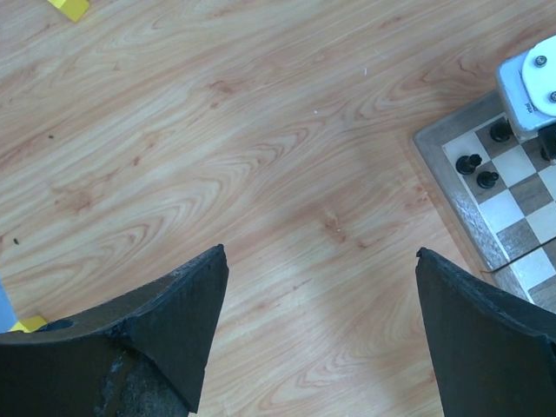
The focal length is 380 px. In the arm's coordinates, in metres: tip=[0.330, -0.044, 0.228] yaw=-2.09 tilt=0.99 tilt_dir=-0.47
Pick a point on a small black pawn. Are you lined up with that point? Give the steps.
Small black pawn: pixel (467, 162)
Going straight down, the gripper lands at: (336, 252)
Gap right in the picture ≈ 0.115 m
Gap up in the picture ≈ 0.081 m
Picture right, in the arm's axes = (cos(yaw), sin(yaw)) = (cos(-2.09), sin(-2.09)) = (-0.496, -0.868)
Picture up, in the arm's axes = (-sin(yaw), cos(yaw)) = (0.868, -0.496)
Move = gap right × picture right + gap up × picture up = 0.115 × (-0.496, -0.868) + 0.081 × (0.868, -0.496) = (0.013, -0.140) m
Goal = tip + move = (0.330, -0.044) + (0.013, -0.140) = (0.343, -0.184) m
Length of the move = √(0.013² + (-0.140)²) = 0.141 m
Lined up (within 0.02 m)? 0.141 ≥ 0.02, so no
